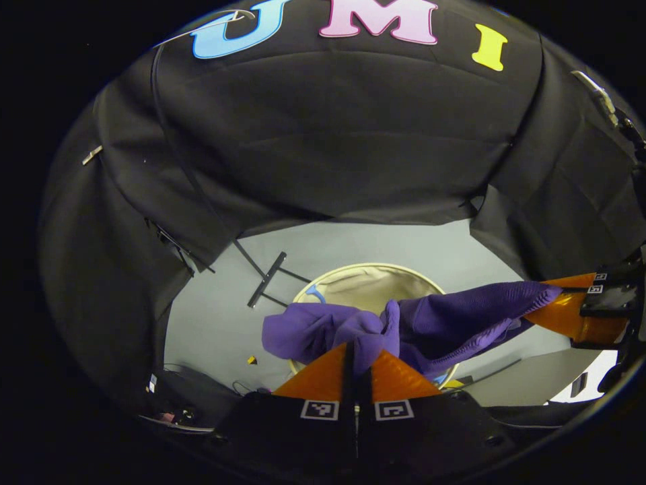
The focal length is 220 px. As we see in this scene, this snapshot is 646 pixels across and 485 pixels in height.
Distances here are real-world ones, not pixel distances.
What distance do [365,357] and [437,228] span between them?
1048 mm

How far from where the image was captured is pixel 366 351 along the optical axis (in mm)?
116

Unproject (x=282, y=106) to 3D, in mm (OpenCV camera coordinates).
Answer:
(-138, -450, 509)

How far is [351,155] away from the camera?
69.0 centimetres

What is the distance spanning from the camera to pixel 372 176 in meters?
0.779

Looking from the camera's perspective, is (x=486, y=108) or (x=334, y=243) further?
(x=334, y=243)

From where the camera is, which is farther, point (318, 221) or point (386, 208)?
point (318, 221)

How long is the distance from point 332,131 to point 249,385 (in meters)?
1.166

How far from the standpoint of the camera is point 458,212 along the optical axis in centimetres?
96.3

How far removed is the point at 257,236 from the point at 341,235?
44.6 centimetres

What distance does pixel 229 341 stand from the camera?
2.738 feet

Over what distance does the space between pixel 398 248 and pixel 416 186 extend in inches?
13.19

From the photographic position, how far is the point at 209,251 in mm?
1035

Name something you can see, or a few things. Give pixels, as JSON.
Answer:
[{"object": "purple garment", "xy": [438, 323]}]

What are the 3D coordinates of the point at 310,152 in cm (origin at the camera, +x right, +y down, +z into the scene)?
(-5.2, -34.2, 66.8)

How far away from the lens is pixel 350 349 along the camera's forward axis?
12.4cm

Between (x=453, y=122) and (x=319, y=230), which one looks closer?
(x=453, y=122)

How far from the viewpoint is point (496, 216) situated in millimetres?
833
